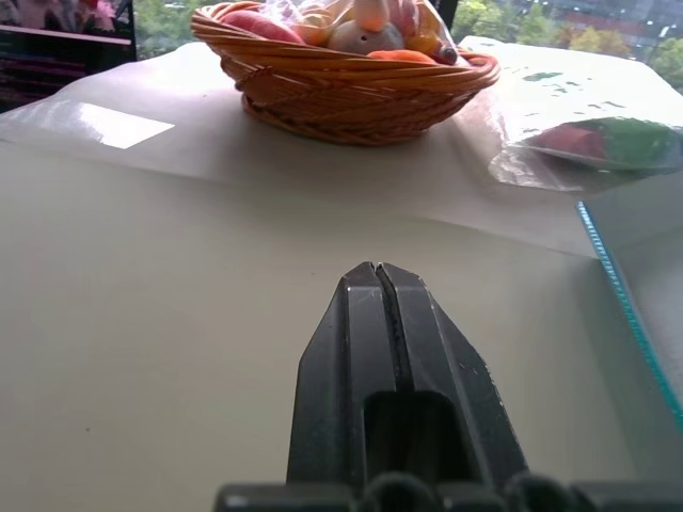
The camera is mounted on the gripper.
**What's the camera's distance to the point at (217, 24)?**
0.309 m

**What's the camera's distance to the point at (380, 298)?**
0.076 m

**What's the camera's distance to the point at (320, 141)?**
0.370 m

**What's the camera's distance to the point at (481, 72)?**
0.311 m

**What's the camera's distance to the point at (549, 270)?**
0.252 m

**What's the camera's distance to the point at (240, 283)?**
0.211 m

